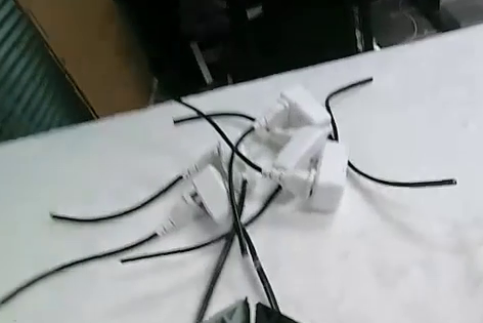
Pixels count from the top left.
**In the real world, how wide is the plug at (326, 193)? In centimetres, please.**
2.1 cm

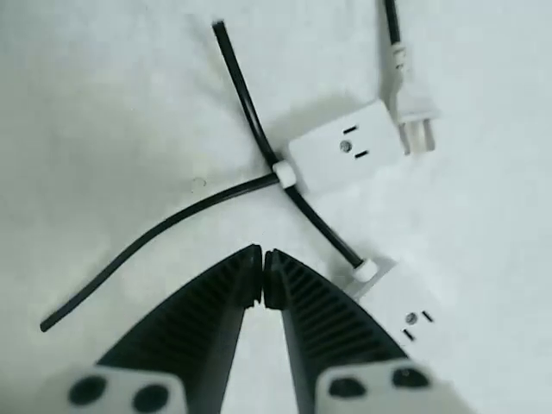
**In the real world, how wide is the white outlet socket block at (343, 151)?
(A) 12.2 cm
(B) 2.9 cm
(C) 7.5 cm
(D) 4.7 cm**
B

